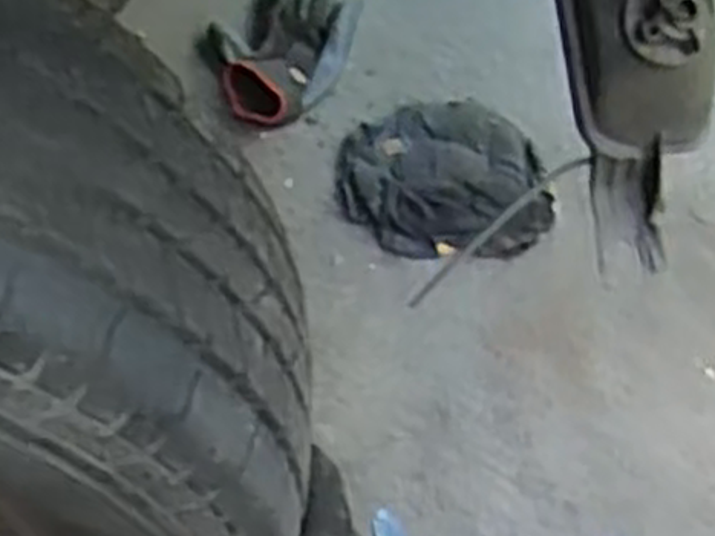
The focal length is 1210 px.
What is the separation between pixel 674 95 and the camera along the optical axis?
1.599ft

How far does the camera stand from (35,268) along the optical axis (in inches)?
12.79

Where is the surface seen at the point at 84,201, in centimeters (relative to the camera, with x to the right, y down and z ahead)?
(-7.7, -1.9, 34.4)

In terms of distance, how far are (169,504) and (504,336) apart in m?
0.606

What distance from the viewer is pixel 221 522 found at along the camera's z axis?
422mm

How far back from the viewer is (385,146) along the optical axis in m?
1.072

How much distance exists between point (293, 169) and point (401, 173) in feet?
0.326

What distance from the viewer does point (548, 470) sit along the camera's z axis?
89.7 centimetres

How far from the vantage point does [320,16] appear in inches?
45.68

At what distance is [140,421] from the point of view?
0.361 m

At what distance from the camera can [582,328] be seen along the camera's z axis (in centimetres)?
96.6

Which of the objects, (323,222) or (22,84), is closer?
(22,84)

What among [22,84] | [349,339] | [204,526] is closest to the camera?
[22,84]

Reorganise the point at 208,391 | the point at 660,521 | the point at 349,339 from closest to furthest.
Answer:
1. the point at 208,391
2. the point at 660,521
3. the point at 349,339

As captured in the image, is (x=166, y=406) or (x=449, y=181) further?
(x=449, y=181)

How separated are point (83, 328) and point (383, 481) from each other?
1.954 ft

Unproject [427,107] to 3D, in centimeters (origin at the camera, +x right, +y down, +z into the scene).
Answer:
(6.4, -14.6, 110.6)

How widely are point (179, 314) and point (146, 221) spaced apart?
3.0cm

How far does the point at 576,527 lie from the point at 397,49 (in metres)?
0.499

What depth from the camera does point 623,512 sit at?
2.873ft

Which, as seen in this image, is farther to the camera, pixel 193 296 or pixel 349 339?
pixel 349 339

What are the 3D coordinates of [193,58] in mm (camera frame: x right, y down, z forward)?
(-155, -197, 1159)

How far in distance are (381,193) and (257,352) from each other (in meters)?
0.639
